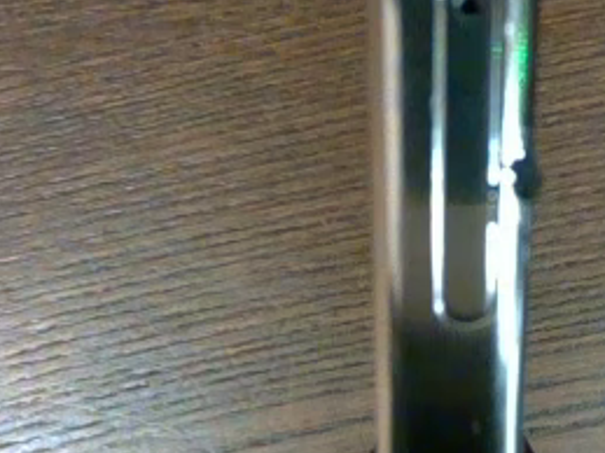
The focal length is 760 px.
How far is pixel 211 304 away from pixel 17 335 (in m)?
0.030

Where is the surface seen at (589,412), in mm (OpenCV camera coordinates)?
(45, 29, 114)

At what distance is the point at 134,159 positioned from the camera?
0.114 metres

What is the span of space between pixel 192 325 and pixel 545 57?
0.214 ft

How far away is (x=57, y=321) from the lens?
0.406 ft

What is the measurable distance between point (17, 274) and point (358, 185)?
0.171 ft

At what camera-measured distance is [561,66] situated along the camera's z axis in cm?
9.8

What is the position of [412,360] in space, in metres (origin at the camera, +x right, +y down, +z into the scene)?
(0.008, 0.010, 0.056)

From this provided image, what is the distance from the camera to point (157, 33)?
0.352ft

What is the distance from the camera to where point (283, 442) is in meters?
0.124

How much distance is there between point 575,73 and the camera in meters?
0.098

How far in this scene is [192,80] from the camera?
10.9 centimetres

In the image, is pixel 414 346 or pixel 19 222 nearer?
pixel 414 346

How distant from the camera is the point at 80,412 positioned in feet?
0.421

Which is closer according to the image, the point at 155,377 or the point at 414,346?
the point at 414,346

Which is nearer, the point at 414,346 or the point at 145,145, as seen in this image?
the point at 414,346

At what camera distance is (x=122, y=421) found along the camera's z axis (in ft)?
0.419

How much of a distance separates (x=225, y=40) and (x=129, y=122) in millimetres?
18

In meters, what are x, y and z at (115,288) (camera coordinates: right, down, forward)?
(-0.027, 0.009, 0.121)

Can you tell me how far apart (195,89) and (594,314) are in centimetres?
6.6
